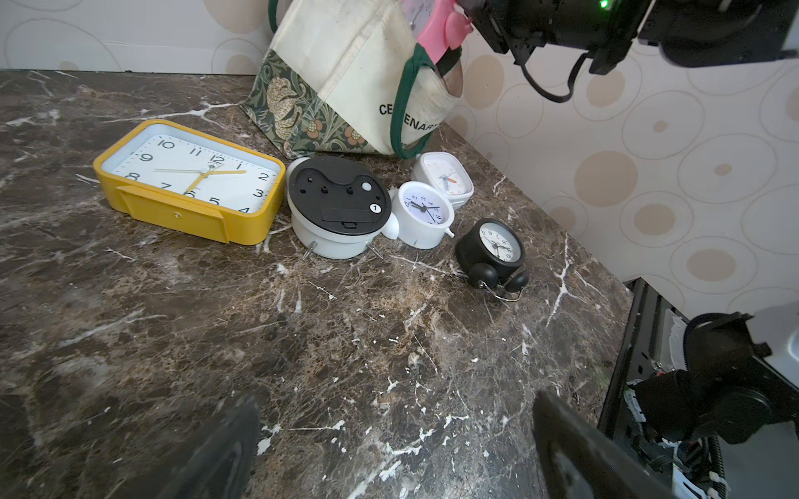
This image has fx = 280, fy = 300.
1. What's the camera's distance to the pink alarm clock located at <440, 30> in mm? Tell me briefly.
That's 360 mm.
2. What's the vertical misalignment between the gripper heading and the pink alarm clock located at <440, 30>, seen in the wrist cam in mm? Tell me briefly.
Should be 161 mm up.
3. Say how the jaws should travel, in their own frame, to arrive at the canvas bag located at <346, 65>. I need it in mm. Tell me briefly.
About 63 mm left, 123 mm up and 357 mm forward.
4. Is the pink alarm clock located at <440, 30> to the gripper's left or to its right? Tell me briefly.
My answer: right.
